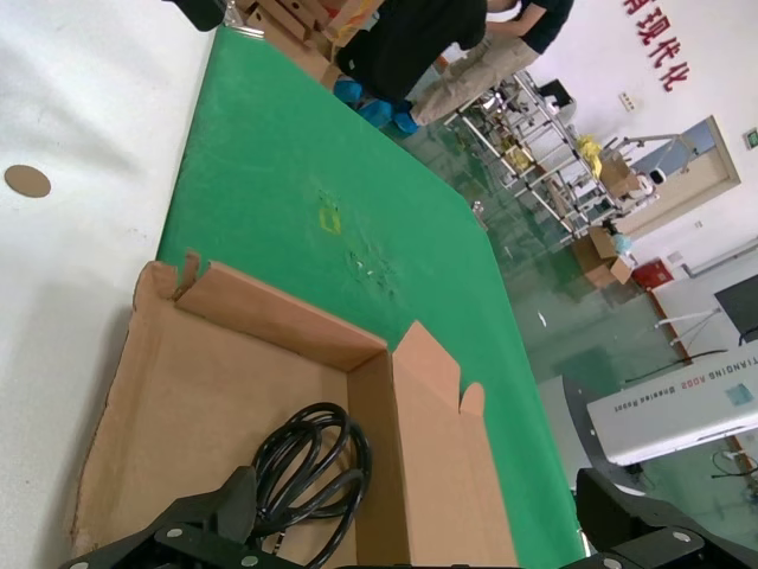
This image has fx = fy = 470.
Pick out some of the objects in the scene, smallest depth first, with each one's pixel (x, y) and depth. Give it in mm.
- open brown cardboard box: [212, 364]; 333 mm
- black coiled cable: [340, 498]; 353 mm
- yellow plastic bag: [588, 146]; 4262 mm
- metal frame cart: [512, 117]; 4361 mm
- yellow plastic bag: [516, 158]; 4450 mm
- small cardboard box: [616, 176]; 4660 mm
- small cardboard box: [596, 255]; 5054 mm
- red box: [655, 274]; 6355 mm

